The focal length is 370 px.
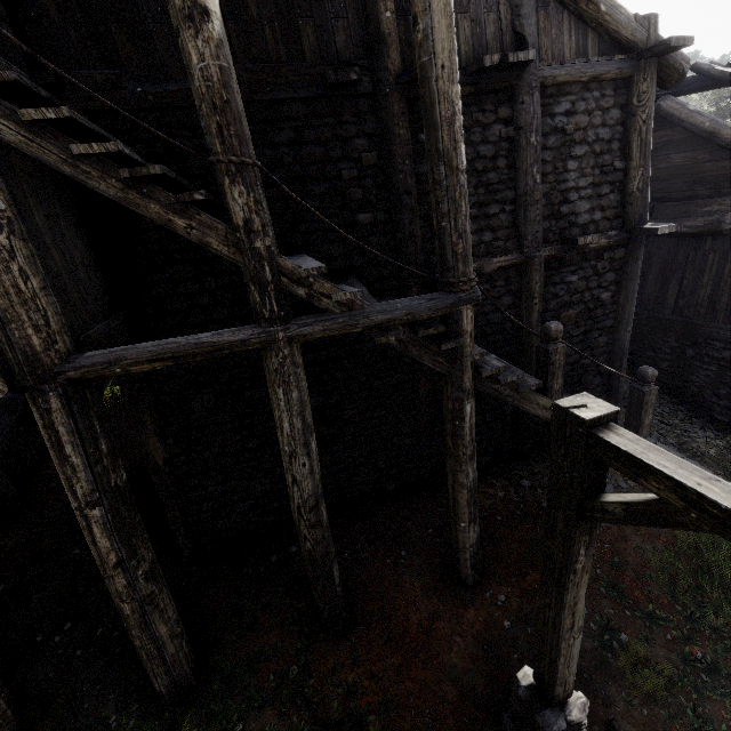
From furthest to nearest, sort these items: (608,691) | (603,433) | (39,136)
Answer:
1. (608,691)
2. (39,136)
3. (603,433)

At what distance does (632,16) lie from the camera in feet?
20.0

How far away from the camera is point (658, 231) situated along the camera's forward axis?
22.5ft

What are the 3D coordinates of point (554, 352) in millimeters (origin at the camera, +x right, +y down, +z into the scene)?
(2735, -190, 5289)

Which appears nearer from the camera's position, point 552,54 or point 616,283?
point 552,54

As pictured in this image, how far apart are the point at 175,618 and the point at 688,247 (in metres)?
13.4

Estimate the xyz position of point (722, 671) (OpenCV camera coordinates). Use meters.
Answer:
(4.84, 4.14, 4.95)

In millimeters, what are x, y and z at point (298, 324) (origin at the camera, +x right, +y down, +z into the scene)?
(-758, -460, 4148)

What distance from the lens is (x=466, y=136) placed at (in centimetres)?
616

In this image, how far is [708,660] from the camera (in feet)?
16.6

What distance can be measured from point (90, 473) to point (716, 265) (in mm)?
12883

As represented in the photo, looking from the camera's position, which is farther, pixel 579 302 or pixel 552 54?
pixel 579 302

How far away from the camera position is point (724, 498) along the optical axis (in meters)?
1.86

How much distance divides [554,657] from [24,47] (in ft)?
23.6

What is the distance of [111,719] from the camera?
16.7ft

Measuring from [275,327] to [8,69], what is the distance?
10.8 ft

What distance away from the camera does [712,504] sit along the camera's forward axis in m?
1.88

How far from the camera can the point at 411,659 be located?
548cm

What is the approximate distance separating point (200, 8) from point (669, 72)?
804cm

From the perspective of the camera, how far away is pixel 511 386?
5.28m

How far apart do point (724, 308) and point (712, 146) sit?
3.80m

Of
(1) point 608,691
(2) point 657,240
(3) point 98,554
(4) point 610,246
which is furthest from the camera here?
(2) point 657,240

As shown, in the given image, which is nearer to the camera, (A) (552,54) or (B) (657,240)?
(A) (552,54)
